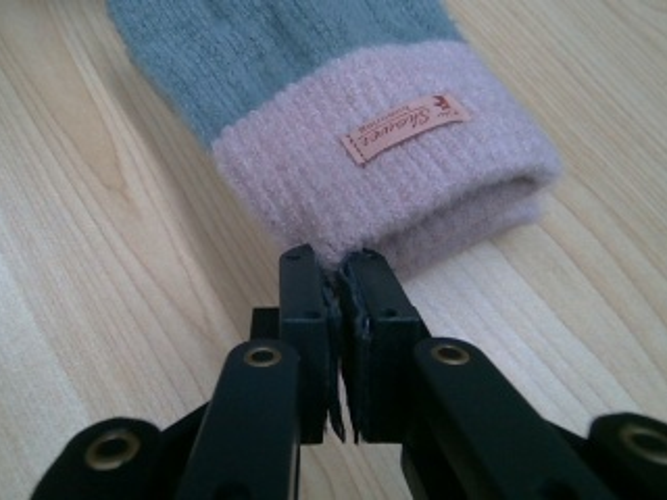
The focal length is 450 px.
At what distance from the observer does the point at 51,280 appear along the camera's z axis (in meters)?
0.123

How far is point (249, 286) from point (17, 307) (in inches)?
2.57

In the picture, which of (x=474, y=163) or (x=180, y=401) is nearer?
(x=474, y=163)

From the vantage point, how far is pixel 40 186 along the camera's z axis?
0.426 feet

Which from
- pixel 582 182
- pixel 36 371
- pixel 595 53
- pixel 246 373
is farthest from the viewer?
pixel 595 53

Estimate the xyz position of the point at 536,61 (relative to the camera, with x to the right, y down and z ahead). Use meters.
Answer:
(0.079, -0.074, 0.186)

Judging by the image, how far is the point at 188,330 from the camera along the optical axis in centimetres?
12.7

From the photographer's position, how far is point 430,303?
0.479ft

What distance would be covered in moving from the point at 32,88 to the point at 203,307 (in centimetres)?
9.3

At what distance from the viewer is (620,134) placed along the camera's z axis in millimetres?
184

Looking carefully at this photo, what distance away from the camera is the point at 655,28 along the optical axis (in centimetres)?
20.5

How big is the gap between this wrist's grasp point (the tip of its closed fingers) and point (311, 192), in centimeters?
2.7

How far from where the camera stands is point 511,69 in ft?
0.598

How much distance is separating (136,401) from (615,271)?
160mm

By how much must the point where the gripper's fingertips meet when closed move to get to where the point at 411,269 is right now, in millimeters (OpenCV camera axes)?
(24, -1, 15)

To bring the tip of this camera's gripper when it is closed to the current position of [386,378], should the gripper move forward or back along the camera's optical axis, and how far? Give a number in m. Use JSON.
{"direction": "back", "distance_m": 0.038}

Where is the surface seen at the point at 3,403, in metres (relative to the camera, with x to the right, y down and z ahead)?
(-0.087, 0.041, 0.111)

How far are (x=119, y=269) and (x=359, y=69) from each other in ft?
0.284

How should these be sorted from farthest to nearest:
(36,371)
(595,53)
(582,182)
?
(595,53)
(582,182)
(36,371)

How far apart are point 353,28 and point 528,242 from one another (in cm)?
9.1

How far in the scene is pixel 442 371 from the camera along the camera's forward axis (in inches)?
2.62

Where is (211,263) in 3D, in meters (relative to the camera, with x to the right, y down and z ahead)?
(-0.037, 0.004, 0.134)

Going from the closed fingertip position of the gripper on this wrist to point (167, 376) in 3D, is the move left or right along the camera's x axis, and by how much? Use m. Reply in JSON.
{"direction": "left", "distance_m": 0.044}

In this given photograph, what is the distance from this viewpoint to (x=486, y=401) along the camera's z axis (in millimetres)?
61

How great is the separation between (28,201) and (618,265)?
0.194 meters

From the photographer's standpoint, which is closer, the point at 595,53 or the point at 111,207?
the point at 111,207

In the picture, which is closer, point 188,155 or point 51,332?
point 51,332
